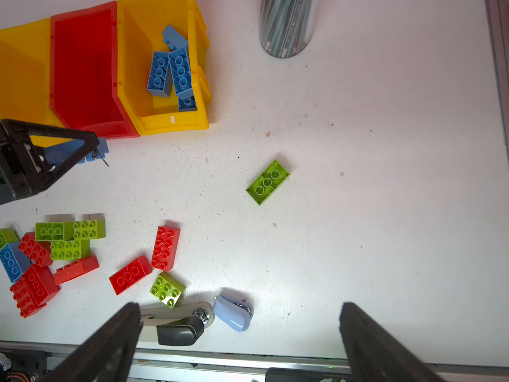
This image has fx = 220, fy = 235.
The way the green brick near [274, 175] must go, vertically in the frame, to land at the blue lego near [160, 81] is up.
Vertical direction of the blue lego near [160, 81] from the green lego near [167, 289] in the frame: up
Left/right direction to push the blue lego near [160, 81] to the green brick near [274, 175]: right.
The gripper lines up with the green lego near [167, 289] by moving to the left.
